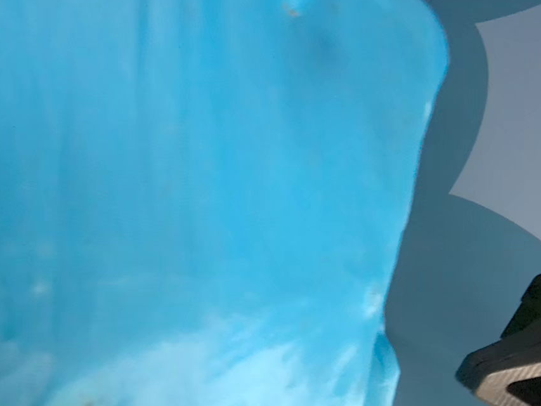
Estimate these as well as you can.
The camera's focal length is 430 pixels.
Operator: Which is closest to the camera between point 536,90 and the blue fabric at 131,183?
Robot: The blue fabric at 131,183.
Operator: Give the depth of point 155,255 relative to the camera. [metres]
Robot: 0.063 metres.
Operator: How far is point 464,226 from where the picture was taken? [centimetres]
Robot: 72.6 centimetres.
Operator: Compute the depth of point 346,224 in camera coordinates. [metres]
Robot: 0.108 metres.
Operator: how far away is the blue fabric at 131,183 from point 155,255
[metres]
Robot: 0.012 metres.
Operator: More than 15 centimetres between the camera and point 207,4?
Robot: No.
